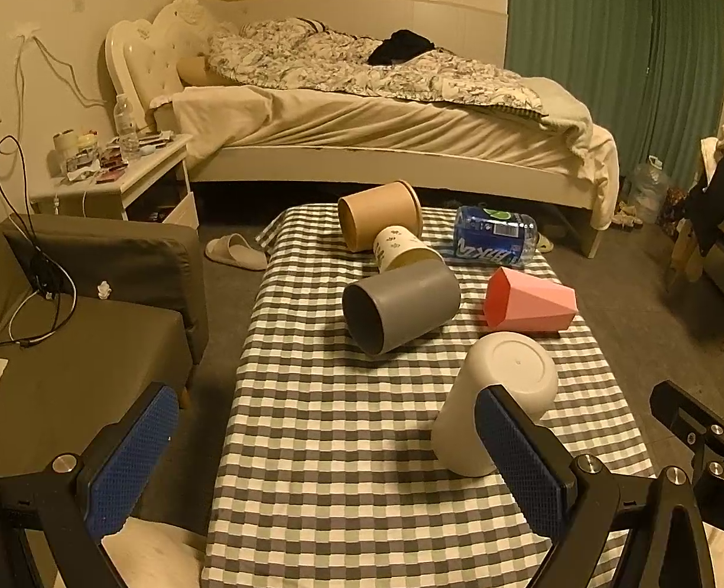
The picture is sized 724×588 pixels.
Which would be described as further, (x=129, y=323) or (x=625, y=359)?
(x=625, y=359)

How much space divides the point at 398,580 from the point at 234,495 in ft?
0.434

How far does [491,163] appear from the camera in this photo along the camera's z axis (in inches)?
49.74

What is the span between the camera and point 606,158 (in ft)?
3.985

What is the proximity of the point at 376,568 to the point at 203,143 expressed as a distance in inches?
54.17

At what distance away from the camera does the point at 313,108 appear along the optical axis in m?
1.167

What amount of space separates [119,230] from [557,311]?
30.33 inches

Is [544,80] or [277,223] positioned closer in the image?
[277,223]

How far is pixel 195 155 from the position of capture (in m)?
1.186

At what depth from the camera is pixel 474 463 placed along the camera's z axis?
0.238m

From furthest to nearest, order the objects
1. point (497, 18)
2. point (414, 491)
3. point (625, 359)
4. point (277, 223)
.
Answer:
point (497, 18) > point (625, 359) > point (277, 223) > point (414, 491)

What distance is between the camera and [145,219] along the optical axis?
1.126 m

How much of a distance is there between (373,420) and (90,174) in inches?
39.89

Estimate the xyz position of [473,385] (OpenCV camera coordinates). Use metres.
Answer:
(0.070, 0.057, 0.217)

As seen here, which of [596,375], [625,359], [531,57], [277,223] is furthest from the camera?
[531,57]

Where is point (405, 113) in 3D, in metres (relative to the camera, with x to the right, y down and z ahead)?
(0.167, -0.637, 1.174)

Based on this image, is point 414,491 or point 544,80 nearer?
point 414,491

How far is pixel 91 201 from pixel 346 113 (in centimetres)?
88.3

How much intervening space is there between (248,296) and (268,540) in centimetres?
100.6

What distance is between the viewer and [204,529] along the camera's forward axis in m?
0.578

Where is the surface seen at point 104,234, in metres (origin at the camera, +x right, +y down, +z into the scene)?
(-0.525, -0.120, 0.606)

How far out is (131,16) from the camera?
0.968m

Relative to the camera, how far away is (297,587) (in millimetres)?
179
